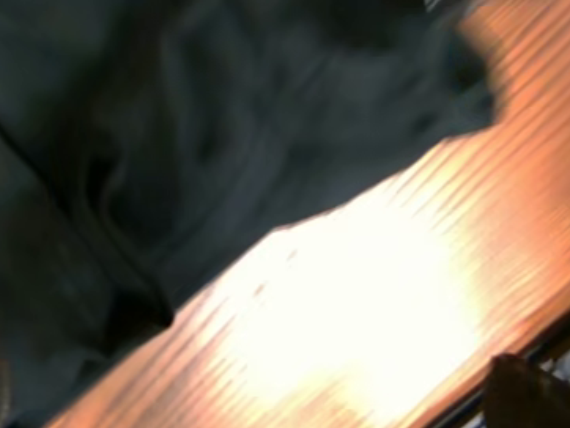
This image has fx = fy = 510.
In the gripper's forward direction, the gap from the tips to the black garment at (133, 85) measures 7.0 inches.
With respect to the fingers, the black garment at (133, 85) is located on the left.
